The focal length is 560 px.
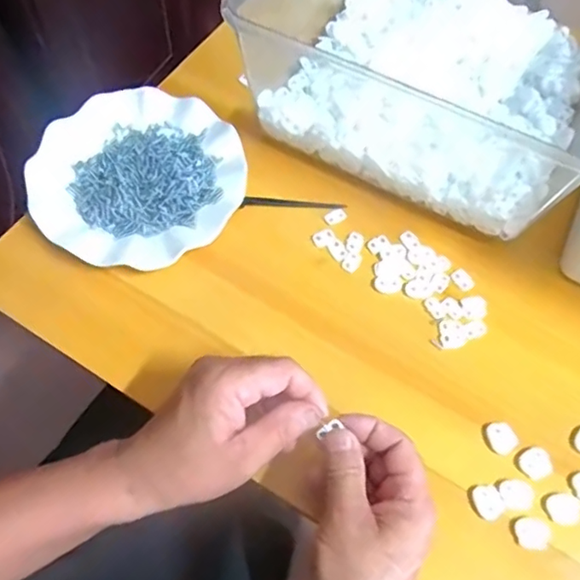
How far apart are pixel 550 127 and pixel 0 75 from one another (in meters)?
0.683

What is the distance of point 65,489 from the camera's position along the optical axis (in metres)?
0.328

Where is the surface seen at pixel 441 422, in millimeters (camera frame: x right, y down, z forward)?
(116, 102, 432)

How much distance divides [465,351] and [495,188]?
0.137 metres

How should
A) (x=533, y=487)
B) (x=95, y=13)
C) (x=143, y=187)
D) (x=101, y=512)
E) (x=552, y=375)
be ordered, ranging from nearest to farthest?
(x=101, y=512)
(x=533, y=487)
(x=552, y=375)
(x=143, y=187)
(x=95, y=13)

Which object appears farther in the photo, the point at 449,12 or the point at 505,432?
the point at 449,12

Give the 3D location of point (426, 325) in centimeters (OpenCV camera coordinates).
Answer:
(11.2, 2.9, 46.2)

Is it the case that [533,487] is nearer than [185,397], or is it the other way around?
[185,397]

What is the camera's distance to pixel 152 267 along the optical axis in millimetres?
459

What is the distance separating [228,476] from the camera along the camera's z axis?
33.0 centimetres

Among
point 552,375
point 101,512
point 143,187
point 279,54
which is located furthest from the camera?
point 279,54

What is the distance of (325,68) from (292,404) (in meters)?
0.353

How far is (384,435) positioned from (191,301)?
18.8 centimetres

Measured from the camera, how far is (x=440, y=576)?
391 mm

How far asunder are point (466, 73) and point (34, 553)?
0.536 m

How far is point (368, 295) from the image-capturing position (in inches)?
18.65

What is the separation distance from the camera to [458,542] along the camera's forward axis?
396 mm

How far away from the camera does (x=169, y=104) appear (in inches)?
20.81

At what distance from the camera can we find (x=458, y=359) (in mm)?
449

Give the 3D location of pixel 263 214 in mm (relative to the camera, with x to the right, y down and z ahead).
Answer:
(-24, -66, 494)

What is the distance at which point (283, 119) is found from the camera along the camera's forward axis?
1.648ft

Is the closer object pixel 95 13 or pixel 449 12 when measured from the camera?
pixel 449 12

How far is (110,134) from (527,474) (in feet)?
1.483
